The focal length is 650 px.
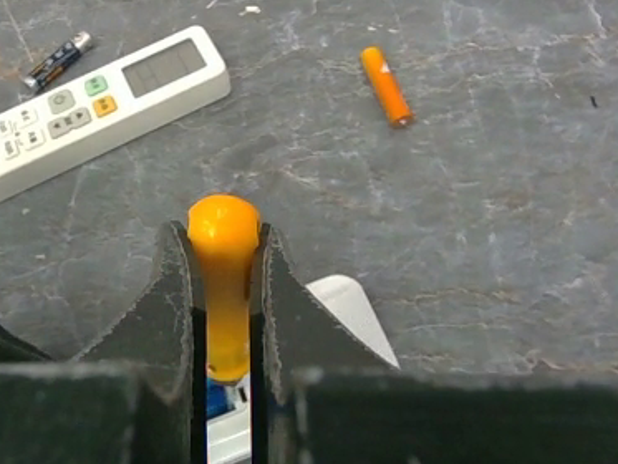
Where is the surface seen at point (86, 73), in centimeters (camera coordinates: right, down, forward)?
(-11.6, -8.2, 32.2)

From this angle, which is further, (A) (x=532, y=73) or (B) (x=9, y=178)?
(A) (x=532, y=73)

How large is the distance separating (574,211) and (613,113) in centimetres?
5.3

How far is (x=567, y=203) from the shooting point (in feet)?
0.909

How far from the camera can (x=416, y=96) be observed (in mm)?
303

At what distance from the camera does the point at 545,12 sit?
0.319m

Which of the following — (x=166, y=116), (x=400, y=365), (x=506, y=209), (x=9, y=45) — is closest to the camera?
(x=400, y=365)

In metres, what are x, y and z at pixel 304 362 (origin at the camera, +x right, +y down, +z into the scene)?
(-0.001, 0.017, 0.086)

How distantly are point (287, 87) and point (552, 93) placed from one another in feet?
0.396

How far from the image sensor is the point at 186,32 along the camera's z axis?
30.5cm

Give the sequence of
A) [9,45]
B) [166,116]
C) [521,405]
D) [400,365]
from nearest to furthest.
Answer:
1. [521,405]
2. [400,365]
3. [166,116]
4. [9,45]

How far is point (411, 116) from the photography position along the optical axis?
293 millimetres

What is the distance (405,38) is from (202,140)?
11.2cm

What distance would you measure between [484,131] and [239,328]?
187 mm

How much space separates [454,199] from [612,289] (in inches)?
2.63

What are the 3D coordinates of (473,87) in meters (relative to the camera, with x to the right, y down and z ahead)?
(0.075, -0.067, 0.304)

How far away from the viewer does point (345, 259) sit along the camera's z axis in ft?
0.892

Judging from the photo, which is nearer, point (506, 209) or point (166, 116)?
point (506, 209)

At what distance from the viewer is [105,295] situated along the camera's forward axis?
0.271 m

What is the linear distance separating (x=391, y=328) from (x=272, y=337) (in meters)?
0.169

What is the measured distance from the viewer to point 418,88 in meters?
0.305

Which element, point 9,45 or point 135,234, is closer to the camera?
point 135,234

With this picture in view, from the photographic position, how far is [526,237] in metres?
0.271
